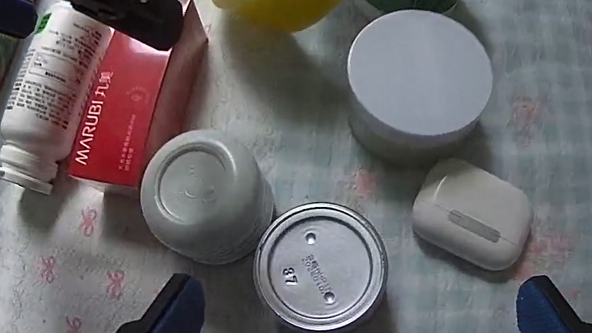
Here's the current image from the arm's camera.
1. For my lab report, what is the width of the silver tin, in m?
0.053
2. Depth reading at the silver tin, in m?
0.160
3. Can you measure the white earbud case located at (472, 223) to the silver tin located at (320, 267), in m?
0.074
